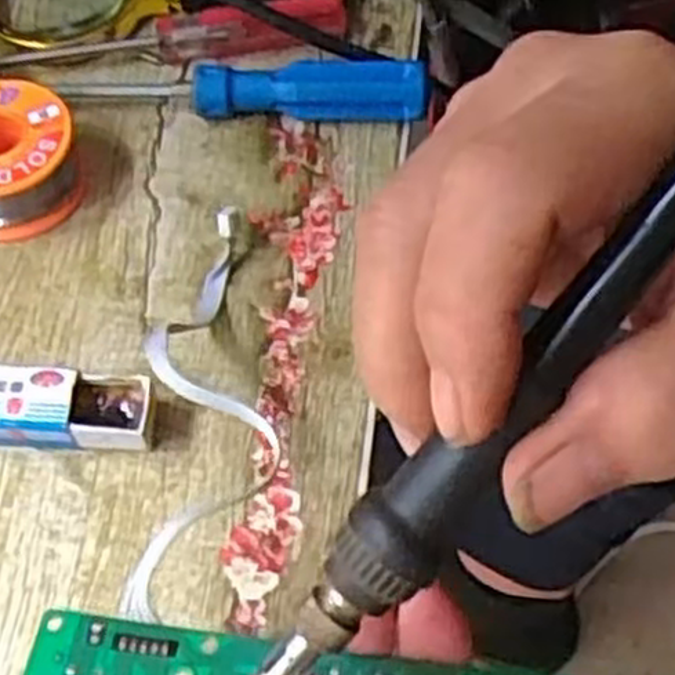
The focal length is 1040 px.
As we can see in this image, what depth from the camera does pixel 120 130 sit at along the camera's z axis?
0.411 m

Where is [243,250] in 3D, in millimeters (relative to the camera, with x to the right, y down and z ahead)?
(-34, -32, 377)

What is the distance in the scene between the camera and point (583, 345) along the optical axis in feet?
0.650

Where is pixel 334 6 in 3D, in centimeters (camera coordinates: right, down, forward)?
(-0.1, -13.8, 42.7)

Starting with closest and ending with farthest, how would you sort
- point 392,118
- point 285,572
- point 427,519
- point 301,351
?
point 427,519
point 285,572
point 301,351
point 392,118

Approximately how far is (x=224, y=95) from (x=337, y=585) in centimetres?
24.3

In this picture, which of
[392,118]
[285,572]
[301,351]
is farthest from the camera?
[392,118]

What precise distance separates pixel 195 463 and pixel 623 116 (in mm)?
195

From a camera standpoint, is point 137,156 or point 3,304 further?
point 137,156

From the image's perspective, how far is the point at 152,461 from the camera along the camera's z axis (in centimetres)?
33.6

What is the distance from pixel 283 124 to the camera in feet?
1.335

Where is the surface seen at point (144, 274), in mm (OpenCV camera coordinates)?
(-70, -23, 375)

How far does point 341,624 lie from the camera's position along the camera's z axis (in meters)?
0.210

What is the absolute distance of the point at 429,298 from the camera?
0.619 feet

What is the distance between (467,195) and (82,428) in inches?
7.15

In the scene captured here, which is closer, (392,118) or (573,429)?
(573,429)

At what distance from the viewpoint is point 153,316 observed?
36.7 cm

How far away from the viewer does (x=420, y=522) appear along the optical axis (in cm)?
20.3

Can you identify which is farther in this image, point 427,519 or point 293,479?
point 293,479

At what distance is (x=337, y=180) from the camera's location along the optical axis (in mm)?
395

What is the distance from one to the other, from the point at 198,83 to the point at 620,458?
260 mm

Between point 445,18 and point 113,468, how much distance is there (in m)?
0.241
